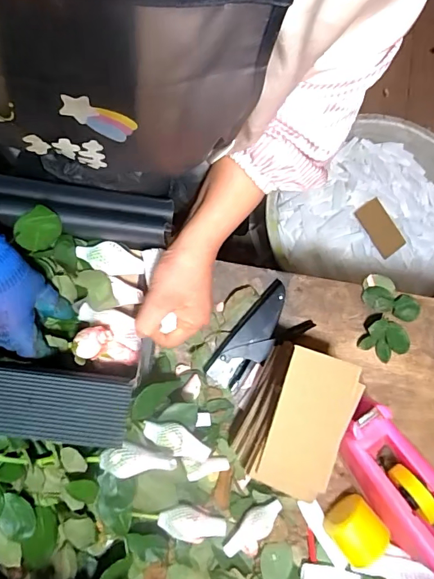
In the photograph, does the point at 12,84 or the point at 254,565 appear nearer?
the point at 12,84

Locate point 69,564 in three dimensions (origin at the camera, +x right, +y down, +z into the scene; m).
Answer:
(-0.165, 0.302, 0.512)

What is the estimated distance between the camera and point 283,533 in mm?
566

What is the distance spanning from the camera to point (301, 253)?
106.0 centimetres

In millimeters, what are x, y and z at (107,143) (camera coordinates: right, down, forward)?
(-75, -101, 284)

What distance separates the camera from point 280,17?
21.8 cm

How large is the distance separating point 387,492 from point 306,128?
1.324 feet

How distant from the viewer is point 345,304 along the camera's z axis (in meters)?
0.61

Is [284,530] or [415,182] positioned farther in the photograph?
[415,182]

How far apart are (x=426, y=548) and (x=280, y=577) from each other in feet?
0.57

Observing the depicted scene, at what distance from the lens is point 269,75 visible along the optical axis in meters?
0.27

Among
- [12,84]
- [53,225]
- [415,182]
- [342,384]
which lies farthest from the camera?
[415,182]

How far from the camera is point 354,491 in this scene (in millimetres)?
581

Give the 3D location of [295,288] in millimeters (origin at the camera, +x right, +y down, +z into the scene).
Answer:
(108, -4, 606)

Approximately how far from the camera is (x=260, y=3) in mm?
206

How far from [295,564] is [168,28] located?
1.951ft

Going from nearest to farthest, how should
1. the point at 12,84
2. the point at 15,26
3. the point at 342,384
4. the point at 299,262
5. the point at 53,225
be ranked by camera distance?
the point at 15,26 → the point at 12,84 → the point at 53,225 → the point at 342,384 → the point at 299,262

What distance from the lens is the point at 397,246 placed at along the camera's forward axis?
1108mm

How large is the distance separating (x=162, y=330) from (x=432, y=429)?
390mm

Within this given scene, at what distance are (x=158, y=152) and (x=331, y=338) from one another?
392mm

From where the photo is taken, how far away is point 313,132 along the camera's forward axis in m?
0.38

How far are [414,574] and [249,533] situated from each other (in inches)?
7.43

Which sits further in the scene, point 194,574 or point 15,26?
point 194,574
